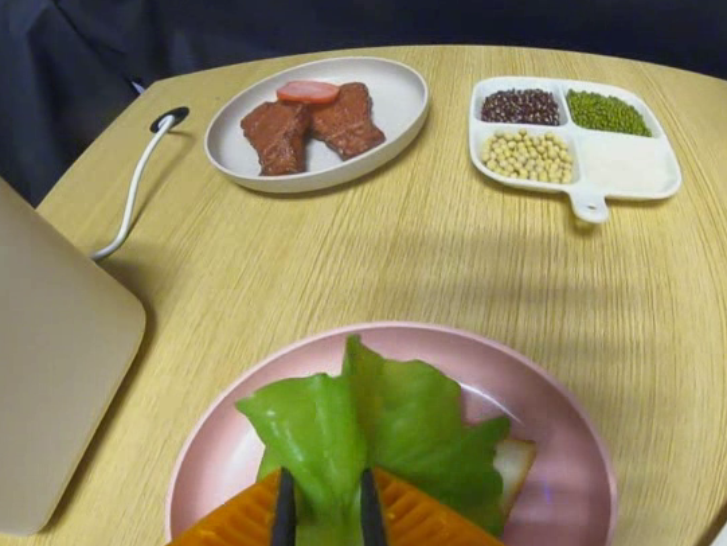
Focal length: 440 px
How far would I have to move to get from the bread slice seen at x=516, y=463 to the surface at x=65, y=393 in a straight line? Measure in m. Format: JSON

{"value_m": 0.245}

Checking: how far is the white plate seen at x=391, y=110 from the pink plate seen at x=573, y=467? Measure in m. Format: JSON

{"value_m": 0.351}

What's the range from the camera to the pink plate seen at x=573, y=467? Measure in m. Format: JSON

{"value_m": 0.162}

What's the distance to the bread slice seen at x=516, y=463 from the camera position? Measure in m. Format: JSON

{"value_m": 0.162}

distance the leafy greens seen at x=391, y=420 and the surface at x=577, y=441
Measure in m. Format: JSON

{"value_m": 0.088}

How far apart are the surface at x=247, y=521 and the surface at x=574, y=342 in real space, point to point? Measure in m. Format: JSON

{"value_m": 0.192}

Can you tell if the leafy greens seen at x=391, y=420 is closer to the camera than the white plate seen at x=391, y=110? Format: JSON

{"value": true}

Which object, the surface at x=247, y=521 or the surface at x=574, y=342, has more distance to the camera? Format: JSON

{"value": "surface at x=574, y=342"}

